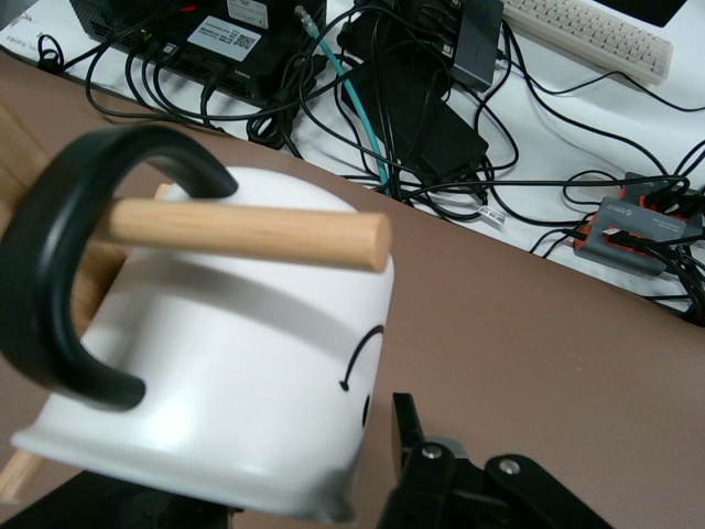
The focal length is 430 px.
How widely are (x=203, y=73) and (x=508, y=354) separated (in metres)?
0.474

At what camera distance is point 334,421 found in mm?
107

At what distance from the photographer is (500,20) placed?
604 millimetres

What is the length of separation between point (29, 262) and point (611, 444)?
0.465 metres

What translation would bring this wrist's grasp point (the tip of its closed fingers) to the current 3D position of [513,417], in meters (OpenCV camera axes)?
(0.156, 0.075, 0.229)

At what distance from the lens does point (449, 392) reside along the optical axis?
39.6cm

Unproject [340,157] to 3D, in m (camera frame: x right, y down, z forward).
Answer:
(-0.018, -0.133, 0.506)

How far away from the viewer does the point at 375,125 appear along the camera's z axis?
487mm

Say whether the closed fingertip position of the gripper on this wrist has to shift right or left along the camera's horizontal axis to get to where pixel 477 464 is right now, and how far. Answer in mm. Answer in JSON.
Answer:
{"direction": "right", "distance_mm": 117}

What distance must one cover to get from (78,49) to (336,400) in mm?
627

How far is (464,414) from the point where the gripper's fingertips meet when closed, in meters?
0.259

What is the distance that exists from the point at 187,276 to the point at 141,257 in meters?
0.020

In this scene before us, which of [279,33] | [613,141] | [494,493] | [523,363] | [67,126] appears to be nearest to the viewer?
[494,493]

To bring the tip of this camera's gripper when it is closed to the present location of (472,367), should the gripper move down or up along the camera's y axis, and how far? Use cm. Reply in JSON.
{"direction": "down", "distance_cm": 3.2}

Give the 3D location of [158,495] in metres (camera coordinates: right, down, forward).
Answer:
(-0.050, 0.057, 0.107)

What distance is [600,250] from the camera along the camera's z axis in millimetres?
474

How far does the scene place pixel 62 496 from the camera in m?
0.100

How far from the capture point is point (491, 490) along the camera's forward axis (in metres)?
0.108

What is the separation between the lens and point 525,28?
630 millimetres

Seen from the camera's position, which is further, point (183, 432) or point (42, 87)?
point (42, 87)

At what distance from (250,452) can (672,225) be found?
52.1 cm

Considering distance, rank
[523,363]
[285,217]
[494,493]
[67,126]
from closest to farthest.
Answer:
[285,217], [494,493], [523,363], [67,126]

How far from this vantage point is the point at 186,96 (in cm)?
52.0

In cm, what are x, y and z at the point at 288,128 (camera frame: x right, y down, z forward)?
(-7.5, -15.6, 47.1)

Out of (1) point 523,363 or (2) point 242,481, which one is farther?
(1) point 523,363

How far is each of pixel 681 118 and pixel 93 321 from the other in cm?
76.0

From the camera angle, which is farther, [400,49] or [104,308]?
[400,49]
